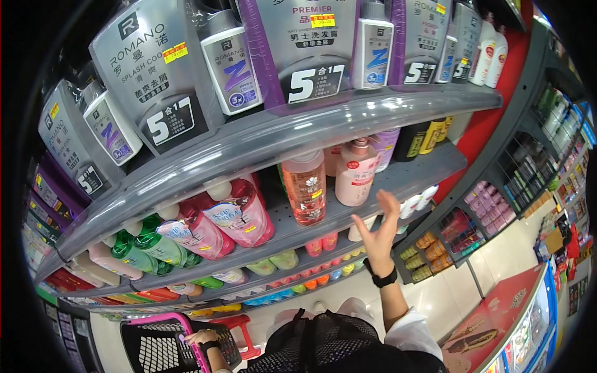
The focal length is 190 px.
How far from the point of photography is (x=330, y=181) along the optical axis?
46.8cm

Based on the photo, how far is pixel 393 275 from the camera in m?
0.35

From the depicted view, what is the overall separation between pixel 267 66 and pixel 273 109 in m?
0.05

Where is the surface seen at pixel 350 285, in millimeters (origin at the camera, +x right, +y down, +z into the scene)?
(273, 627, 1167)

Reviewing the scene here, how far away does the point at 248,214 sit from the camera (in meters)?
0.29

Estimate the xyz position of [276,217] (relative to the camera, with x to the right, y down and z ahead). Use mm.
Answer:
(-80, 57, 441)

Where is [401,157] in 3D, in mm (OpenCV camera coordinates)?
(257, -99, 491)

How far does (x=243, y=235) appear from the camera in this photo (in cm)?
33.4

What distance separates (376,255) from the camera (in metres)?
0.35

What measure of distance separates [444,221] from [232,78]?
3.127 feet

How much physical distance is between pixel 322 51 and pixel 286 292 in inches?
46.45

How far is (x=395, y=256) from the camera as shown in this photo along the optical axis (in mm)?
1294

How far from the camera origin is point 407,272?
4.029 ft

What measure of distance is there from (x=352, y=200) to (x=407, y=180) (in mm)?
200

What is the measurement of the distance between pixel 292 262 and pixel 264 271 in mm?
107

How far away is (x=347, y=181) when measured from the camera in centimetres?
37.1

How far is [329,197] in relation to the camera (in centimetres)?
45.7

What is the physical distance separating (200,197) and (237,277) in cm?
41.8
